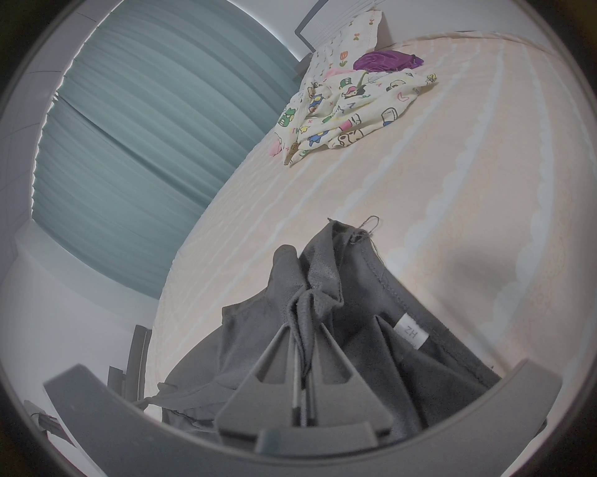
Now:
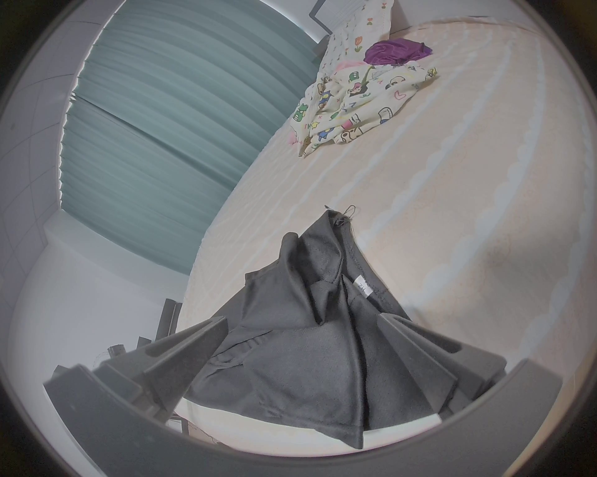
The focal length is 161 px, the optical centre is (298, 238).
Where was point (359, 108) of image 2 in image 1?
[359, 109]
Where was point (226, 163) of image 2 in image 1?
[201, 179]
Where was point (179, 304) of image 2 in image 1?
[150, 331]
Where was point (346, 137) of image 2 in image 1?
[344, 140]
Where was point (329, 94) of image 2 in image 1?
[321, 97]
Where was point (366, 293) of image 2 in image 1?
[419, 340]
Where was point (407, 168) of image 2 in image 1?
[434, 169]
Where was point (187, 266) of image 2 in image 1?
[158, 290]
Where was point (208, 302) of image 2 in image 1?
[178, 337]
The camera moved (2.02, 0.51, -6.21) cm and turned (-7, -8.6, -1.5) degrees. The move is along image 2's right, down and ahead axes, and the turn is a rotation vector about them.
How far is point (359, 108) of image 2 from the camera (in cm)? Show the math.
Same point in image 1: (359, 109)
Lens distortion: too large to triangulate
Depth: about 21.4 cm
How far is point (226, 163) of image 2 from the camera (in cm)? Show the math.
Same point in image 1: (201, 179)
Lens distortion: too large to triangulate
Depth: about 142.0 cm
